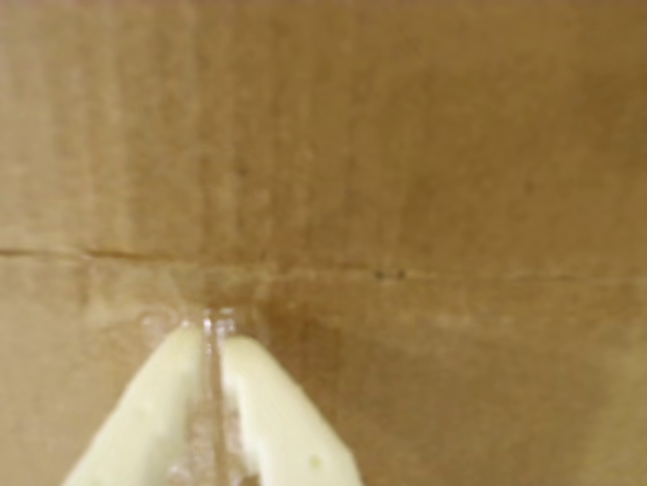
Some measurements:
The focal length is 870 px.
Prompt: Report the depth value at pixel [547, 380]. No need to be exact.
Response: 3 inches

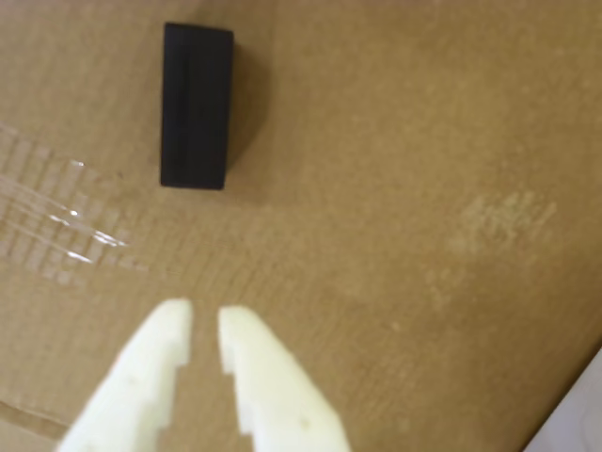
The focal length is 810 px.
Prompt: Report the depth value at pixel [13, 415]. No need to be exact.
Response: 7 inches

